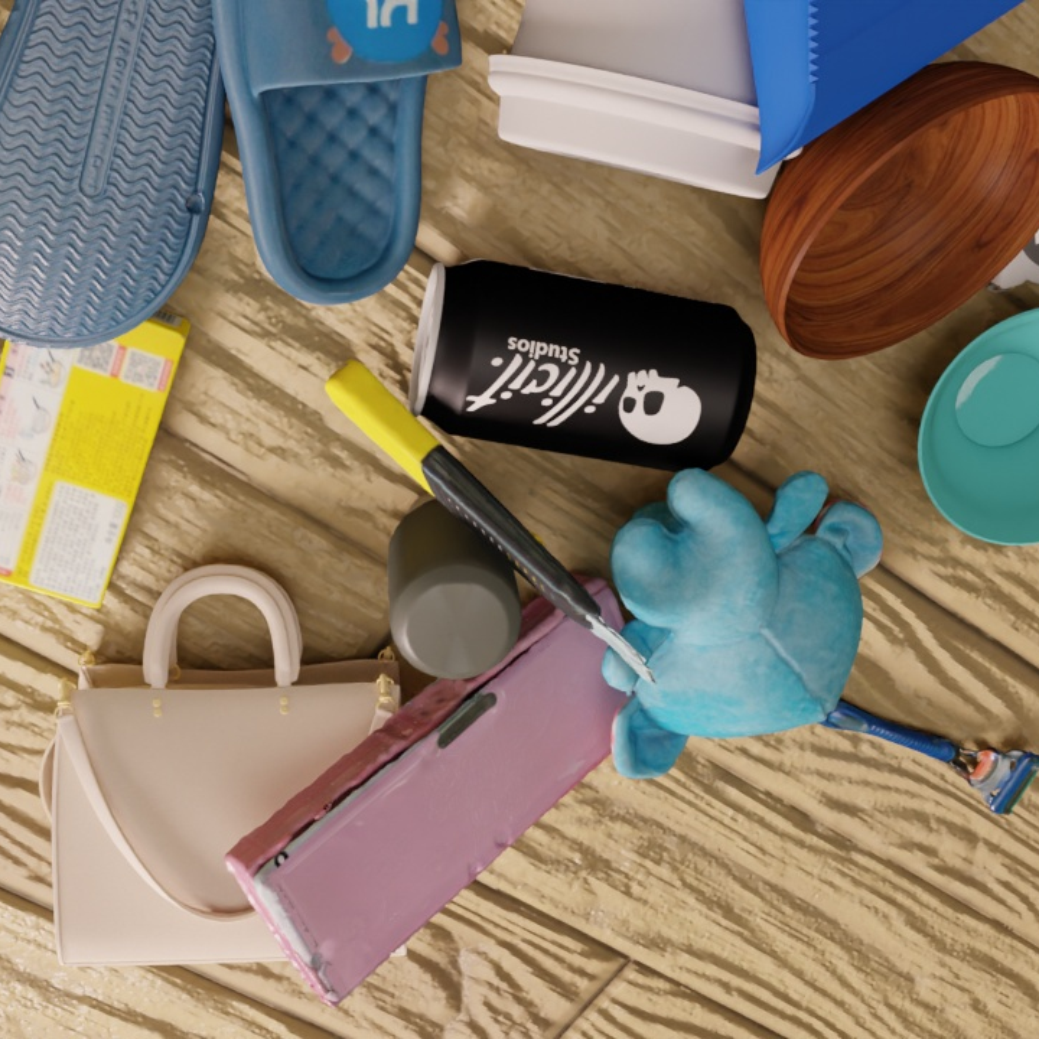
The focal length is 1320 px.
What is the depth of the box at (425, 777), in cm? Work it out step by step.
Edge pixels: (275, 935), (600, 640)
True span parallel to the image plane ≈ 21.5 cm
Span in the image = √((600 − 275)² + (935 − 640)²) = 439 px
Distance = focal length × true span ÷ span in the image = 1320 × 21.5 ÷ 439 = 64.6 cm
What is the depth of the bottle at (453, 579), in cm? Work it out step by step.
Edge pixels: (435, 500), (435, 678)
True span parallel to the image plane ≈ 8.4 cm
Span in the image = 678 − 500 = 178 px
Distance = focal length × true span ÷ span in the image = 1320 × 8.4 ÷ 178 = 62.3 cm
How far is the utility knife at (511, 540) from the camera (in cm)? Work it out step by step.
Edge pixels: (334, 372), (644, 679)
True span parallel to the image plane ≈ 19.1 cm
Span in the image = √((644 − 334)² + (679 − 372)²) = 436 px
Distance = focal length × true span ÷ span in the image = 1320 × 19.1 ÷ 436 = 57.8 cm
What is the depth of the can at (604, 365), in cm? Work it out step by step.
Edge pixels: (414, 339), (753, 400)
True span parallel to the image plane ≈ 15.7 cm
Span in the image = √((753 − 414)² + (400 − 339)²) = 344 px
Distance = focal length × true span ÷ span in the image = 1320 × 15.7 ÷ 344 = 60.2 cm
